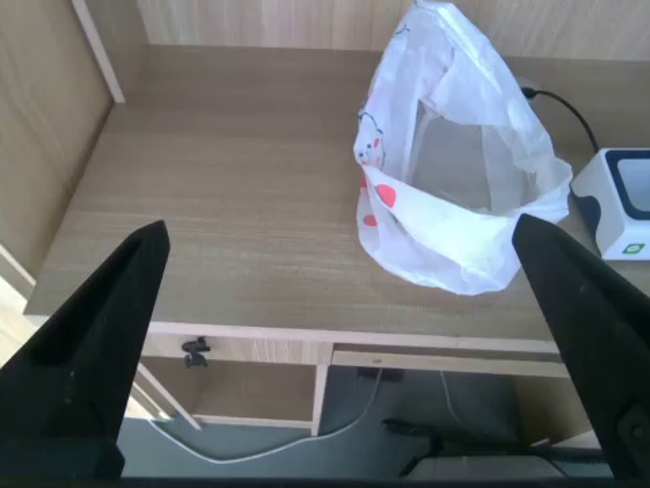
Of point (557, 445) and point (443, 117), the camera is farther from point (557, 445).
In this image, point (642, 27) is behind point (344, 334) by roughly 23.0 centimeters.
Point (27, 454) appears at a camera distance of 6.4 centimeters.
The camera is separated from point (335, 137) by 58.1 centimeters.
